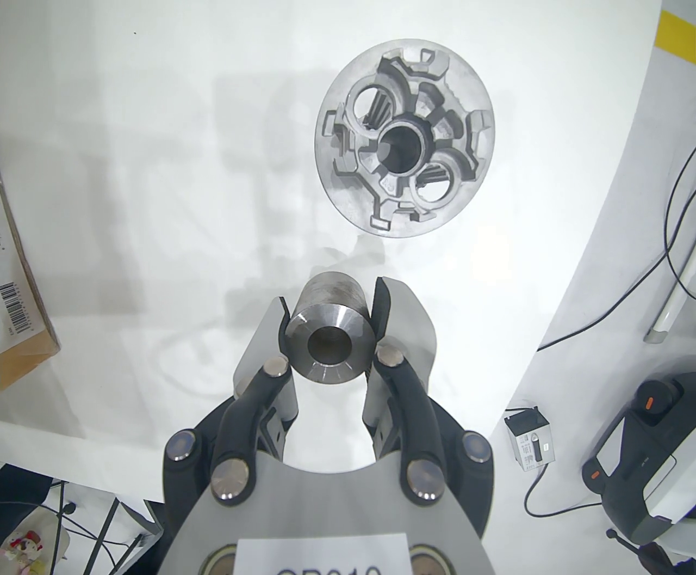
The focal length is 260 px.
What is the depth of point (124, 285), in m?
0.16
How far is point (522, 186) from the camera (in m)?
0.14
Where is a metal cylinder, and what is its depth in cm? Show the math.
Location: (329, 334)
Edge pixels: (286, 335), (368, 321)
Apparent size = √((368 − 286)² + (335 − 321)²) = 83 px
Actual size ≈ 3.3 cm
Distance from the camera = focal length × actual size / apparent size = 260 × 3.3 / 83 = 10.3 cm
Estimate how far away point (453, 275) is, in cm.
15.8
